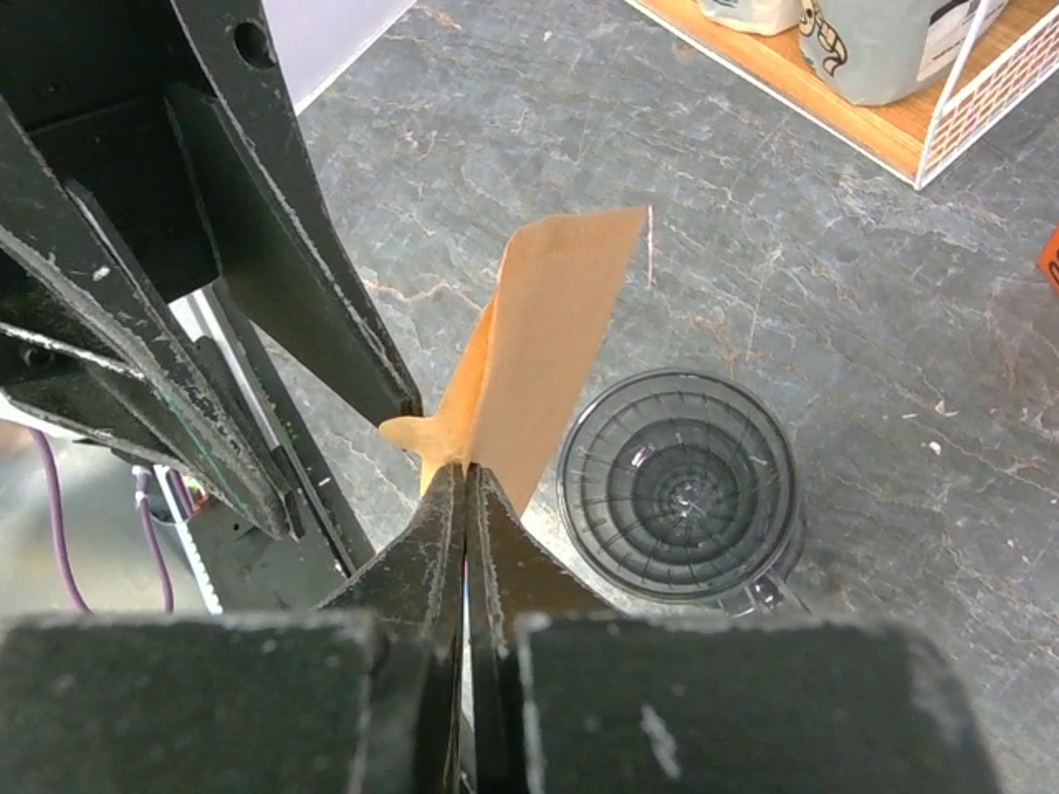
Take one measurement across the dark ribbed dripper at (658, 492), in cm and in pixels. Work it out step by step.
True size ≈ 10.4 cm
Opposite edges: (558, 492), (798, 492)
Size in the image = 798 - 558 = 240 px
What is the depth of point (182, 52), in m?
0.135
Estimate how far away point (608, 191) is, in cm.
56.0
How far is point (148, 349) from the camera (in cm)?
11.9
